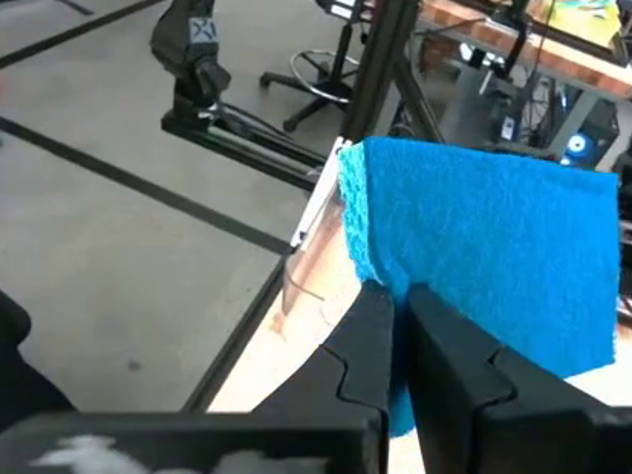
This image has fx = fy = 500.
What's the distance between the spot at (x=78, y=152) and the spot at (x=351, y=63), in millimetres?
1351 millimetres
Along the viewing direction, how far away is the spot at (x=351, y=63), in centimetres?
254.1 centimetres
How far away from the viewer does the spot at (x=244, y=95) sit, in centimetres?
244.7 centimetres
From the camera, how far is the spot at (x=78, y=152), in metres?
1.969 metres
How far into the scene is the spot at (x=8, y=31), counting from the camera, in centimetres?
249.0 centimetres
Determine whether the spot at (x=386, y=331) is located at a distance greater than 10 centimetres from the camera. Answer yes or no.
No
